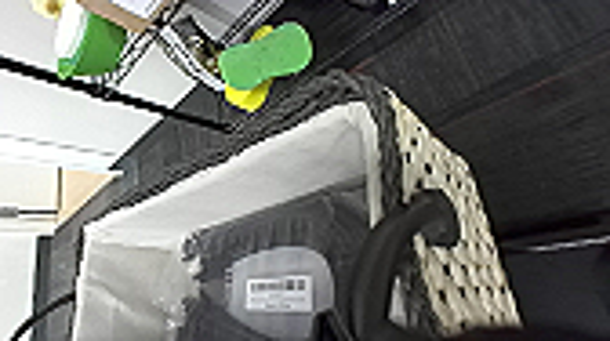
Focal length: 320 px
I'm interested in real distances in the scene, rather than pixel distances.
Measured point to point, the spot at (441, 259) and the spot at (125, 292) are 35.3 centimeters apart.
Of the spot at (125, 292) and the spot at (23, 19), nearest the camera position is the spot at (125, 292).
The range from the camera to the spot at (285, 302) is 27.5 centimeters.
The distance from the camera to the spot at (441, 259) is 13.4 centimeters.
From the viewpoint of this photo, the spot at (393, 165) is 14.1 centimeters away.
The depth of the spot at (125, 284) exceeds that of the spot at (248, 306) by 5.8 centimeters.
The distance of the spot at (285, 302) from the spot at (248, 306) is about 4.6 centimeters.
